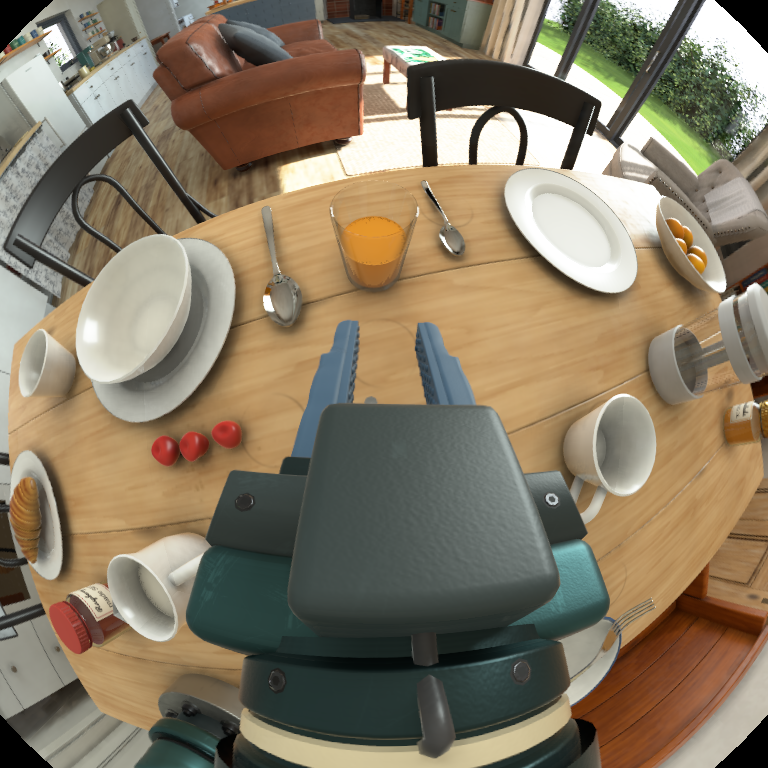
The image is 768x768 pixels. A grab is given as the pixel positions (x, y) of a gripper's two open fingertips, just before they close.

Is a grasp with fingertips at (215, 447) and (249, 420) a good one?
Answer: Yes

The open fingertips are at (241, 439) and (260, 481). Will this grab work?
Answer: No

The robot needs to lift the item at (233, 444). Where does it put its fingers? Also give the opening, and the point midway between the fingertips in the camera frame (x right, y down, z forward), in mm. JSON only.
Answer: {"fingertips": [[230, 460], [236, 410]], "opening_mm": 47, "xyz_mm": [-141, 48, 259]}

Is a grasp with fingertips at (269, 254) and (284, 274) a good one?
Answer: No

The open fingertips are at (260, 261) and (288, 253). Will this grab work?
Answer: Yes

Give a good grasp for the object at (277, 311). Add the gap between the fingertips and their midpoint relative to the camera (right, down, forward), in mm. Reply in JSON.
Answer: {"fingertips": [[264, 269], [289, 262]], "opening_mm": 29, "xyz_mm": [-117, -129, 302]}

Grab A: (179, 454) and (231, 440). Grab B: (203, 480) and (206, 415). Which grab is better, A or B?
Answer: B

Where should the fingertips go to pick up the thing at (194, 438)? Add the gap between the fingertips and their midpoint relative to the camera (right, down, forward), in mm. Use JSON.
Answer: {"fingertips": [[198, 472], [200, 422]], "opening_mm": 49, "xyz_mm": [-179, 61, 254]}

